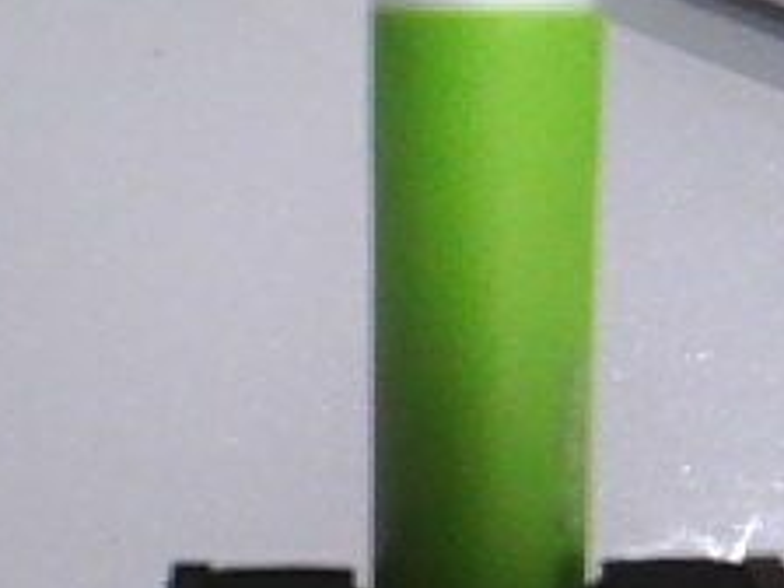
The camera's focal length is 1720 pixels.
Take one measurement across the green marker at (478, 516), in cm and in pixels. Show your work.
Real size ≈ 1.3 cm
Edges: (379, 516), (586, 516)
Size in the image = 586 - 379 = 207 px
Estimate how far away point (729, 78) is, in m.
0.38
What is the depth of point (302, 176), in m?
0.36
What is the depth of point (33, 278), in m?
0.35
